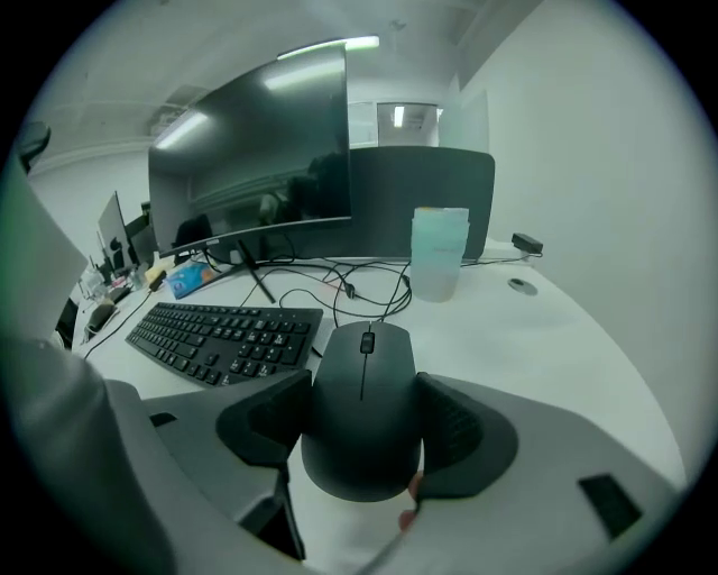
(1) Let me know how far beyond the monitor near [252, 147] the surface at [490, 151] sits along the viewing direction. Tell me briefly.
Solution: I'd say 101.0 cm.
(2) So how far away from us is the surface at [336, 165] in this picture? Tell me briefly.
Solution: About 22.4 cm from the camera.
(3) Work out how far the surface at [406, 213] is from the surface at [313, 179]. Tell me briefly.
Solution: ~19.1 cm
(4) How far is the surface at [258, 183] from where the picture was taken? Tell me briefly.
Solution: 26.5 cm, roughly.
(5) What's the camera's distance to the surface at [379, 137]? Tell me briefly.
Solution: Roughly 235.7 cm.
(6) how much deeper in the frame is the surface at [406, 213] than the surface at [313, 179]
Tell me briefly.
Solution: The gap is 8.2 cm.
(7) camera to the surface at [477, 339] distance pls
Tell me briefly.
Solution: Somewhere near 19.3 cm.
